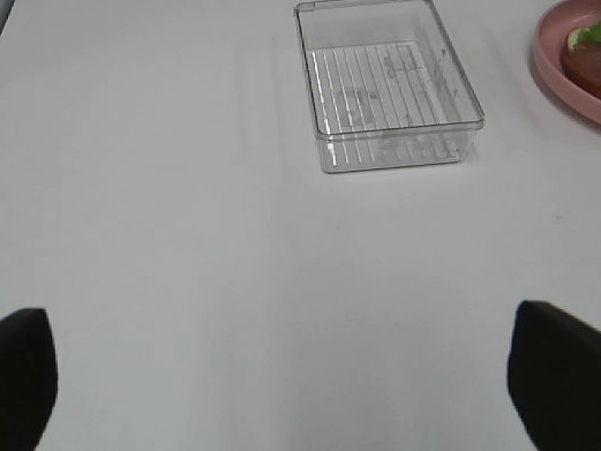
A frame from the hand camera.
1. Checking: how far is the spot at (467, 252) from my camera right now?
43.3 centimetres
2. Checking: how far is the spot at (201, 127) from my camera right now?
51.4 centimetres
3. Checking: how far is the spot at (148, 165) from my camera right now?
48.6 centimetres
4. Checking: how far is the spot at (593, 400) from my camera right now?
9.7 centimetres
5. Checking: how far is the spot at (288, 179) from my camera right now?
47.8 centimetres
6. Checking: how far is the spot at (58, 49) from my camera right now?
58.5 centimetres
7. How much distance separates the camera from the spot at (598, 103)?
49.1 centimetres
